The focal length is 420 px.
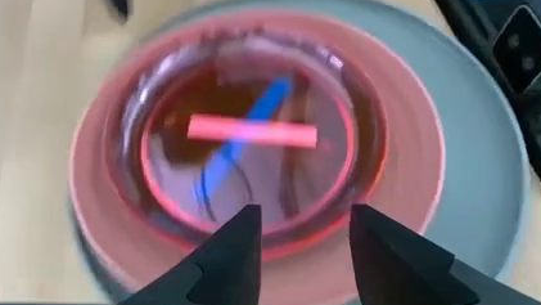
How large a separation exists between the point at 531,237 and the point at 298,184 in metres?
0.14

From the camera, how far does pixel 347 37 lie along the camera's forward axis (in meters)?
0.26

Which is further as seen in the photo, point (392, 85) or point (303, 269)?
point (392, 85)

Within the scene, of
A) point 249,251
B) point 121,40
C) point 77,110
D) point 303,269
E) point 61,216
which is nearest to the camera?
point 249,251

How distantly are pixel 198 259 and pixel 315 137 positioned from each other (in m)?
0.17

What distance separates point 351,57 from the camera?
0.25 m

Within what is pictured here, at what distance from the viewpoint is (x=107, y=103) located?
236 mm

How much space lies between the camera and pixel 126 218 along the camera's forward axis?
0.20 metres

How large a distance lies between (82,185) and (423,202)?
0.553 feet

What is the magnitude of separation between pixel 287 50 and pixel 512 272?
0.18 metres

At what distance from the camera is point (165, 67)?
0.841ft

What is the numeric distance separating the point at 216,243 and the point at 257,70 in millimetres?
198

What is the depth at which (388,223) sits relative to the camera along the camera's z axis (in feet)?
0.31

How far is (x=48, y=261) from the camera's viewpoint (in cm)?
23.7

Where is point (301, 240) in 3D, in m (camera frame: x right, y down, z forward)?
(0.014, 0.040, 0.193)

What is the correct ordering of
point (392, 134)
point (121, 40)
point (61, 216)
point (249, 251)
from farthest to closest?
point (121, 40) → point (61, 216) → point (392, 134) → point (249, 251)

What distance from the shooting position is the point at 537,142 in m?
0.26

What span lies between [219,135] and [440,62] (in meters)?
0.15

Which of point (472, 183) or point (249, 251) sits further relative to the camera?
point (472, 183)

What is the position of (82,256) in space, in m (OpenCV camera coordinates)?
(-0.108, 0.060, 0.238)

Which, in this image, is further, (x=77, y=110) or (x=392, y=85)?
(x=77, y=110)

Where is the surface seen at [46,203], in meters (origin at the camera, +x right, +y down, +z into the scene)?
(-0.139, 0.032, 0.256)

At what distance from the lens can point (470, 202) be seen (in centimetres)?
22.9
